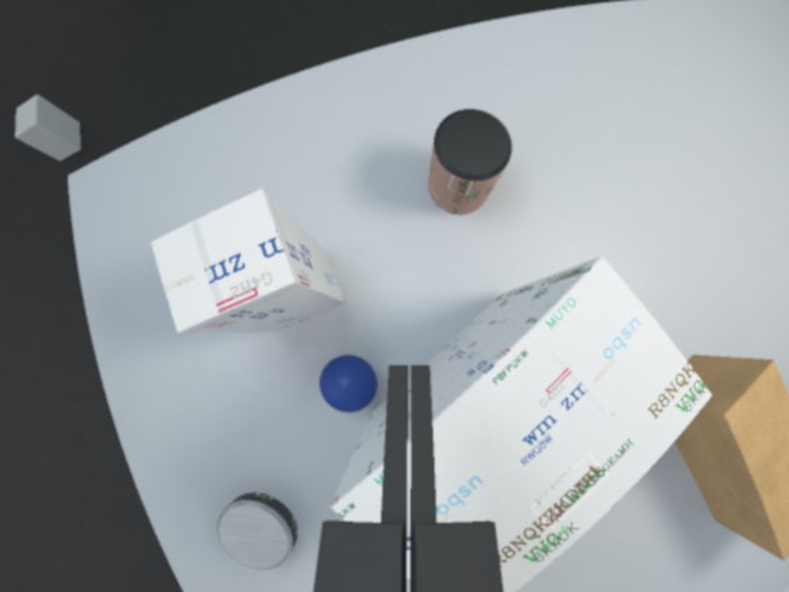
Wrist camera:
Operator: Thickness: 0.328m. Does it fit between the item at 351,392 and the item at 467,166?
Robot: No
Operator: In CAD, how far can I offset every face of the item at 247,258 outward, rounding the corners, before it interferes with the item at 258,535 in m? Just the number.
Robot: 0.180
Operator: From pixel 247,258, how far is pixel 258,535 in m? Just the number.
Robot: 0.324
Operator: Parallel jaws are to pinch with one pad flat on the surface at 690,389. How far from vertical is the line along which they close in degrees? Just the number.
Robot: 0
